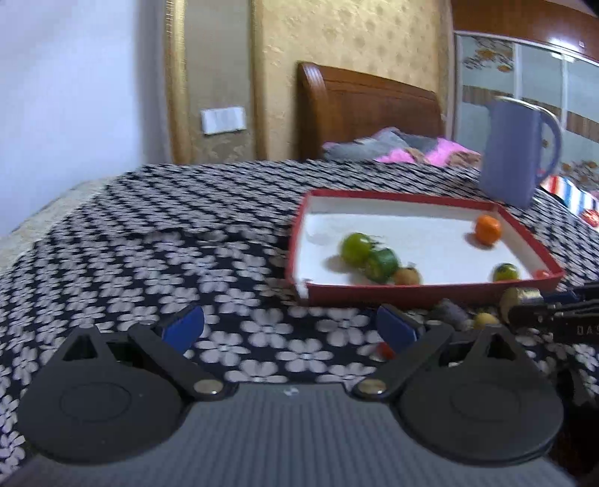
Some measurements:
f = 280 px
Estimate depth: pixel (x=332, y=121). 122.3 cm
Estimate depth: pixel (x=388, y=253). 25.2 cm
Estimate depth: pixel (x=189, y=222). 38.6 cm
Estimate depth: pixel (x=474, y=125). 270.4 cm
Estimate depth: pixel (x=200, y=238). 34.3 cm
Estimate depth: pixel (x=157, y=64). 75.4 cm
